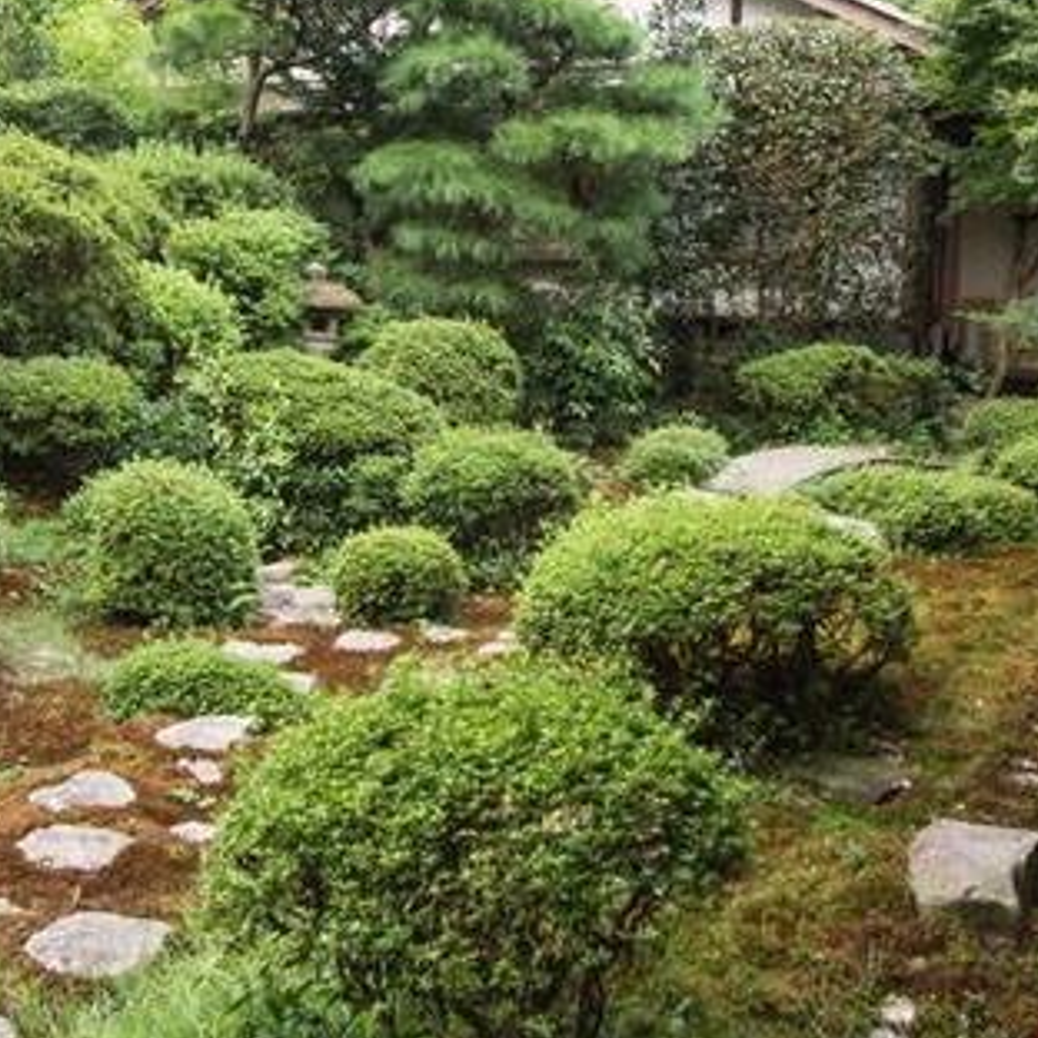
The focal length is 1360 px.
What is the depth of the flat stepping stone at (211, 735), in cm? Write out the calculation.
Opposite edges: (154, 735), (254, 735)
Actual span ≈ 35.7 cm
Apparent span = 254 - 154 = 100 px
Distance = focal length · actual span / apparent span = 1360 · 35.7 / 100 = 485.5 cm
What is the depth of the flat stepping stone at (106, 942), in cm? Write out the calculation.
Opposite edges: (30, 934), (158, 956)
Actual span ≈ 31.8 cm
Apparent span = √((158 - 30)² + (956 - 934)²) = 130 px
Distance = focal length · actual span / apparent span = 1360 · 31.8 / 130 = 332.7 cm
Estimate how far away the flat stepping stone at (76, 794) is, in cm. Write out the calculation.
Opposite edges: (28, 796), (136, 791)
Actual span ≈ 33.9 cm
Apparent span = √((136 - 28)² + (796 - 791)²) = 108 px
Distance = focal length · actual span / apparent span = 1360 · 33.9 / 108 = 426.9 cm
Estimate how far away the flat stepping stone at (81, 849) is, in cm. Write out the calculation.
Opposite edges: (15, 842), (128, 849)
Actual span ≈ 32.2 cm
Apparent span = √((128 - 15)² + (849 - 842)²) = 113 px
Distance = focal length · actual span / apparent span = 1360 · 32.2 / 113 = 387.5 cm
